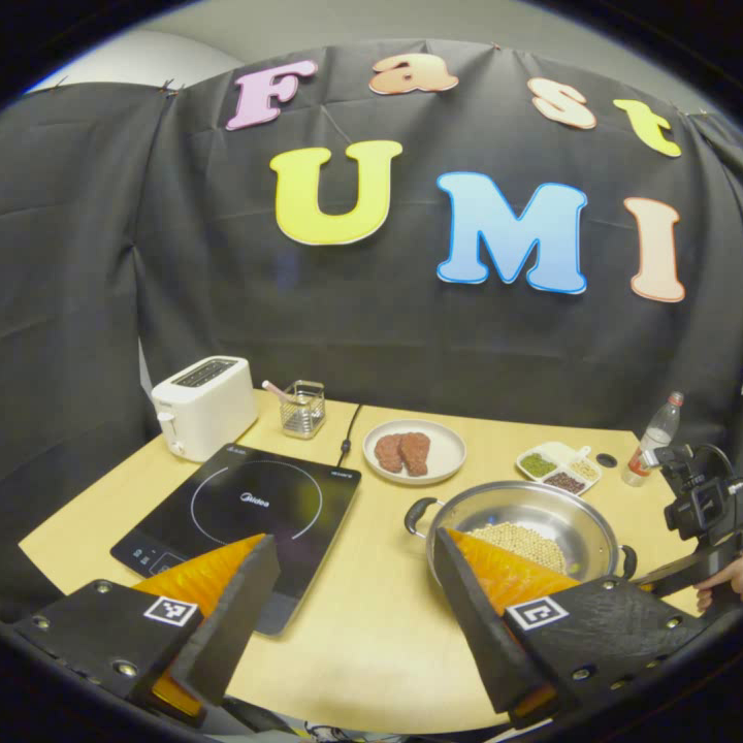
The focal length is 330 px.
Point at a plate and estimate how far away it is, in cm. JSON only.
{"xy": [445, 442], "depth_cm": 70.5}
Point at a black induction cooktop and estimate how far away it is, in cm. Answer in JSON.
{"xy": [252, 493], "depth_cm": 49.6}
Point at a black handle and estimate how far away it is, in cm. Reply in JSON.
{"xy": [413, 514], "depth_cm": 42.6}
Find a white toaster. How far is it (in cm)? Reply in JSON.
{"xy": [206, 409], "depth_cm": 60.7}
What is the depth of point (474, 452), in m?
0.679
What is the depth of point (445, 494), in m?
0.559
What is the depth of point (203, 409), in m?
0.597
